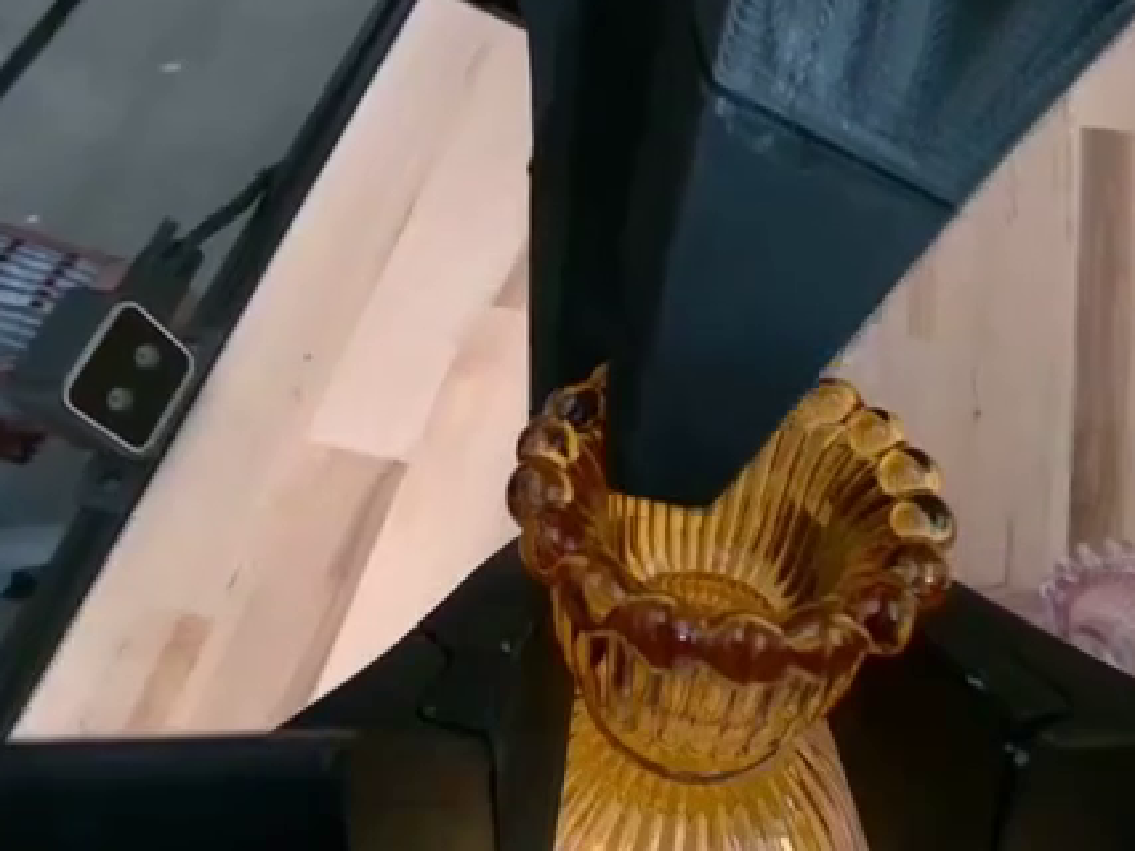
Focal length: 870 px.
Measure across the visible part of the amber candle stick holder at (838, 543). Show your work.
Physical size ~ 3.1 cm
Edges: (554, 622), (913, 622)
Size in the image = 913 - 554 = 359 px
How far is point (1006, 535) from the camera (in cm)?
27.6
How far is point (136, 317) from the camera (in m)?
0.30
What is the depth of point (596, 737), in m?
0.09
